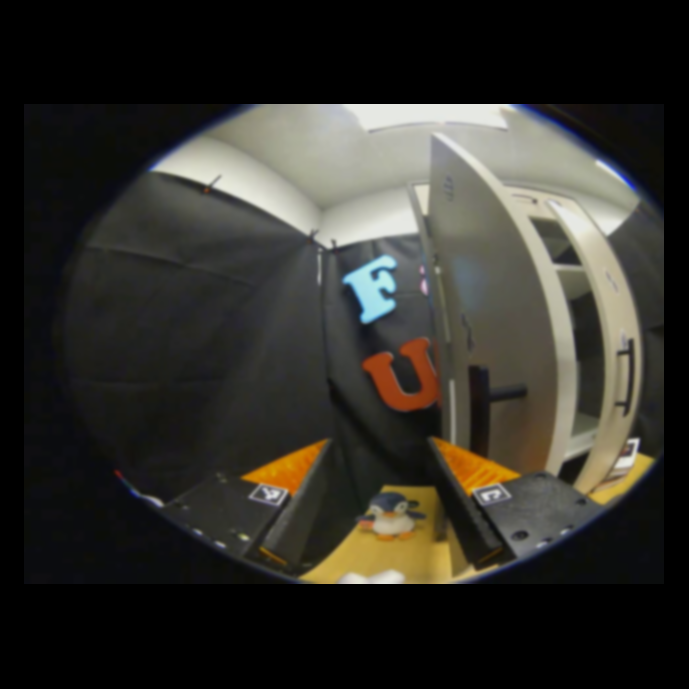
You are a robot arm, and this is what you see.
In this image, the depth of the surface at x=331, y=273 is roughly 42.1 in.
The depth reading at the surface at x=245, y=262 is 25.5 in.
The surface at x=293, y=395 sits 31.2 in from the camera.
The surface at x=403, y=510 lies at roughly 16.7 in from the camera.
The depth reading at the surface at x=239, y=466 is 20.2 in.
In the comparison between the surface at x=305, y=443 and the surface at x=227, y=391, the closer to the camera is the surface at x=227, y=391.
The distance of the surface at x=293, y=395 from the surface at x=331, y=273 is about 27.5 in.
